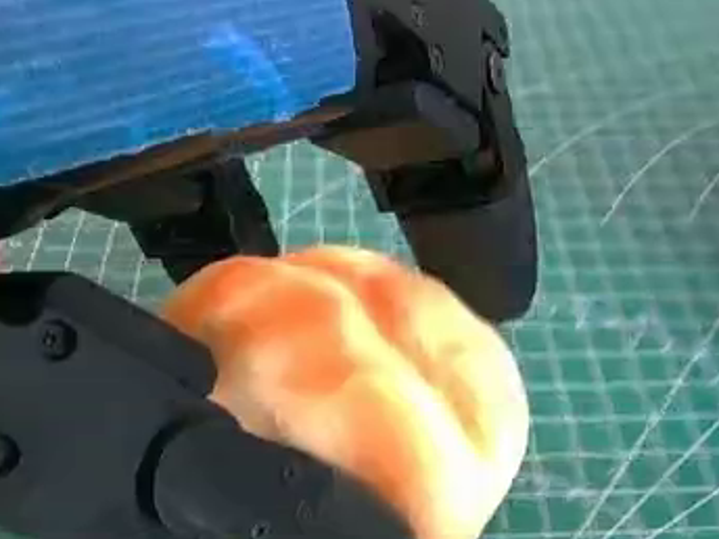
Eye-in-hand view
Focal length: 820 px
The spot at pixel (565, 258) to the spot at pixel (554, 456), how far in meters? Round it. 0.07 m
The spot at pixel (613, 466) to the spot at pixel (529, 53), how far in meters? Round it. 0.18 m
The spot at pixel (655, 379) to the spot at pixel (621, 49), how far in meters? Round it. 0.16 m
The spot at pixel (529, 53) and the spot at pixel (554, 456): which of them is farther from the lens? the spot at pixel (529, 53)
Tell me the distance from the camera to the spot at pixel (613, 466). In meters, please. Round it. 0.18 m
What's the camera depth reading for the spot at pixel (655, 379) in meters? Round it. 0.20 m
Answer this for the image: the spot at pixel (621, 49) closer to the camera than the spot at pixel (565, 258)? no
